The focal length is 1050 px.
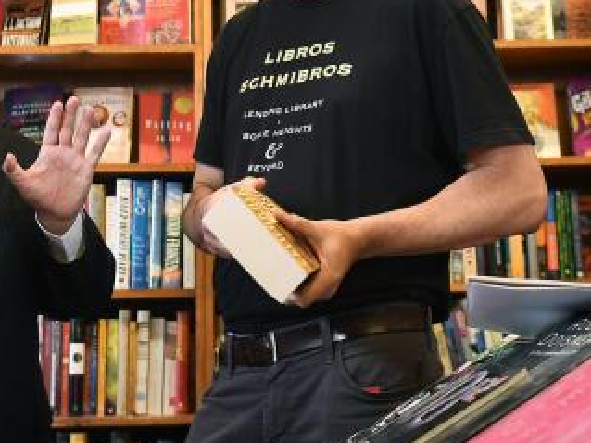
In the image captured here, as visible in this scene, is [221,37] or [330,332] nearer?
[330,332]

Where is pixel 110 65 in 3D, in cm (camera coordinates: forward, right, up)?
(301, -54, 45)

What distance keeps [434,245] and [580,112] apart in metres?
1.86

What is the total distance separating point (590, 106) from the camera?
3112 millimetres

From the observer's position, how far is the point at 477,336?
289 cm

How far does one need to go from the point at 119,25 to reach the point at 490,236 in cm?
179

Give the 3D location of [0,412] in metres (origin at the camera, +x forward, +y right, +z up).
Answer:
(1.52, -0.42, -0.27)

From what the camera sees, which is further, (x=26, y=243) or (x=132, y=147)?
(x=132, y=147)

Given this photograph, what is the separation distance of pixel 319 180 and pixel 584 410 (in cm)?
93

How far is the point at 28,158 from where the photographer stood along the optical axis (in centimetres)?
183

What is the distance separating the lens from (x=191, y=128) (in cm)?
297

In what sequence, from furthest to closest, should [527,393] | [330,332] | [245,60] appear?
[245,60], [330,332], [527,393]

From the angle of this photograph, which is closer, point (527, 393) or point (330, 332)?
point (527, 393)

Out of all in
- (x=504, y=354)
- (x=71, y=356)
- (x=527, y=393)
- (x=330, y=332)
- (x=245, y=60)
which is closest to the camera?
(x=527, y=393)

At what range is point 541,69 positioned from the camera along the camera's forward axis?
3196 millimetres

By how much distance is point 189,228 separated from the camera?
170 centimetres

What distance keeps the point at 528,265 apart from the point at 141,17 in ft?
4.25

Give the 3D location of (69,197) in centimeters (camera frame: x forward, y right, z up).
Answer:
(159, -35, 4)

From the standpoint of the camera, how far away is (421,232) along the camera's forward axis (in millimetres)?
1385

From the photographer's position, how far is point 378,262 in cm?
151

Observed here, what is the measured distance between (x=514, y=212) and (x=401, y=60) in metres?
0.28

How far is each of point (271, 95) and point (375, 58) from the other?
0.18 metres

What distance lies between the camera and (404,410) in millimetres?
1099
